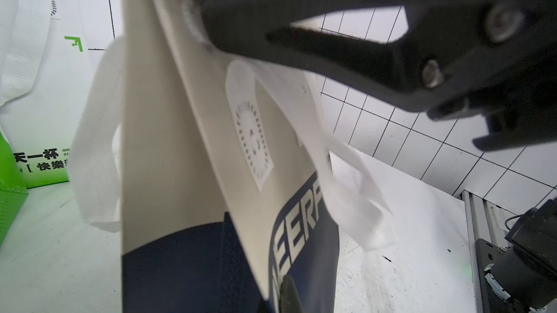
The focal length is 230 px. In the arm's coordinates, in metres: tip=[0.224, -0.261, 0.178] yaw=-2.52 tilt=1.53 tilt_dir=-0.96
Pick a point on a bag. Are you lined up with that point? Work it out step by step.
Bag: at (7, 13)
Where the gripper would land if lowered straight down: (272, 285)
Offset right in the image ≈ -0.284 m
Offset up in the image ≈ 0.212 m
Image right, in the arm's axes = (cos(yaw), sin(yaw)) = (cos(-2.52), sin(-2.52)) = (-0.813, -0.582)
Image up, in the arm's axes = (-sin(yaw), cos(yaw)) = (0.582, -0.813)
Move = offset right × image right + offset up × image up = -0.284 × (-0.813, -0.582) + 0.212 × (0.582, -0.813) = (0.354, -0.007) m
Target = tip + move = (0.224, -0.261) + (0.354, -0.007) = (0.578, -0.268) m
Length of the move = √(0.354² + (-0.007)²) = 0.354 m
Lined up (within 0.02 m)? 0.354 ≥ 0.02, so no
